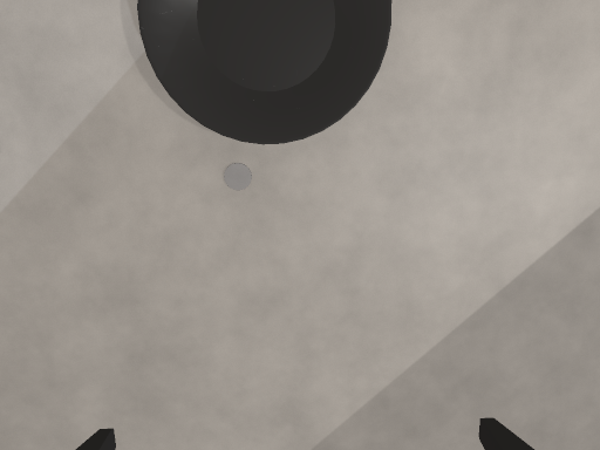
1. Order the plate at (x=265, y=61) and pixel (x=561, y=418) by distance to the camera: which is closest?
The plate at (x=265, y=61).
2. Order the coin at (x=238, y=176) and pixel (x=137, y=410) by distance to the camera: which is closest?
The coin at (x=238, y=176).
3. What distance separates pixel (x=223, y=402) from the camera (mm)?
464 mm.
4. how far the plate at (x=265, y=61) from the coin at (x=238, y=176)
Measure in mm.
96 mm.
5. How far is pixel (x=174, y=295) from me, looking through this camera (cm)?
43.1 cm.
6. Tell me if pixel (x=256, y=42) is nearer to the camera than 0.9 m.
Yes.
